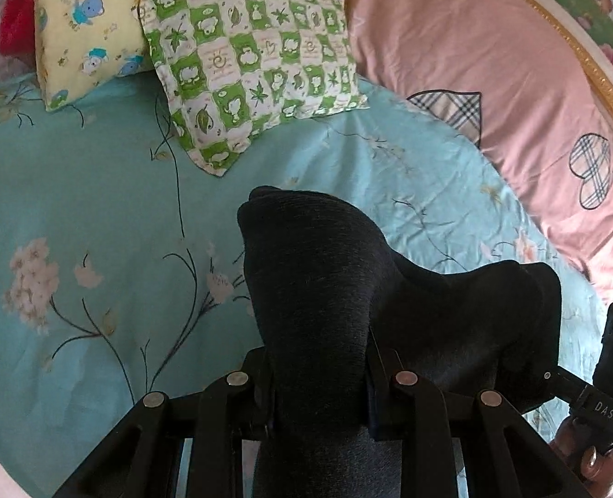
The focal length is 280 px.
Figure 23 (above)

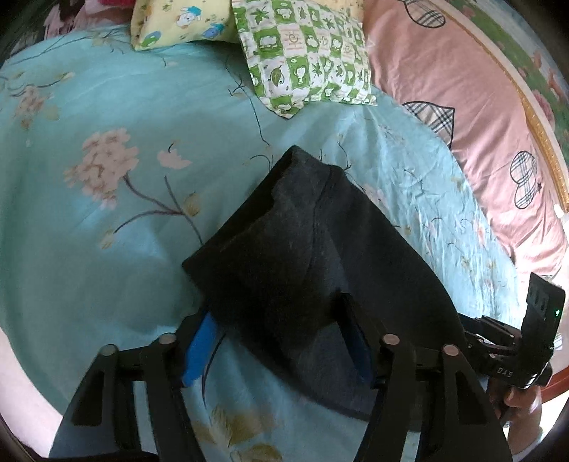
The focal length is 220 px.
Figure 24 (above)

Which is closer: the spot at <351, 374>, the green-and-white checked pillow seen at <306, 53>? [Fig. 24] The spot at <351, 374>
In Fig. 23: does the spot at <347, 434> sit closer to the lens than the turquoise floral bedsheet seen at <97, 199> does Yep
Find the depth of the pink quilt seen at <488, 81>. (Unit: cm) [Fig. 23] ~38.1 centimetres
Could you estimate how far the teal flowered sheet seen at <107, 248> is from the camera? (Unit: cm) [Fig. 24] ~9.4 centimetres
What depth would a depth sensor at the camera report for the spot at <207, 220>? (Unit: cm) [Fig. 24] ~13.1 centimetres
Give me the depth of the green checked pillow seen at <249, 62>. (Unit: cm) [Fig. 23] ~25.4 centimetres
